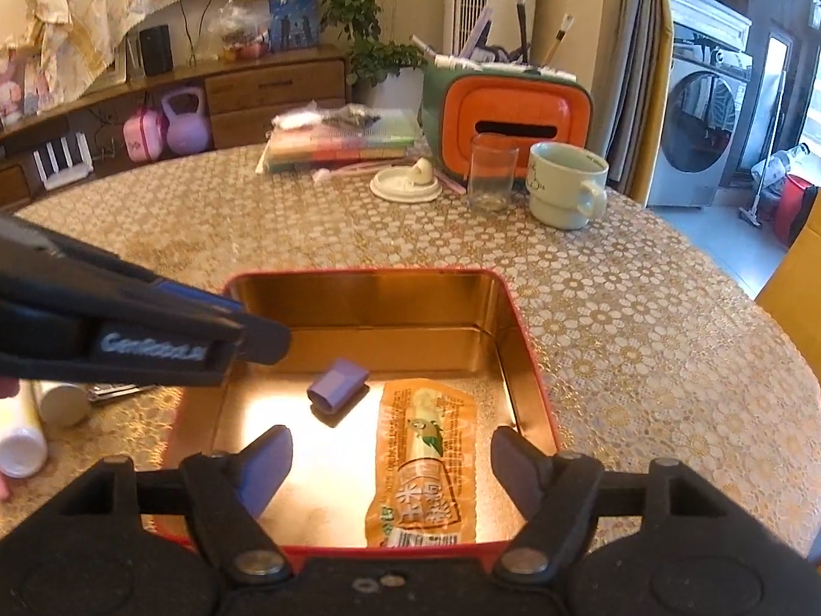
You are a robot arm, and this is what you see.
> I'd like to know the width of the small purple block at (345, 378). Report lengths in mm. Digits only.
23
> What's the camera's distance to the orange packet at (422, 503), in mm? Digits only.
205
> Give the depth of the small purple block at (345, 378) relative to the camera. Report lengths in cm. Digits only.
27.3
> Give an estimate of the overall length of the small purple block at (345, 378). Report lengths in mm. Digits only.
37
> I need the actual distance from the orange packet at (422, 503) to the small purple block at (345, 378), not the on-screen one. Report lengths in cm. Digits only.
9.7
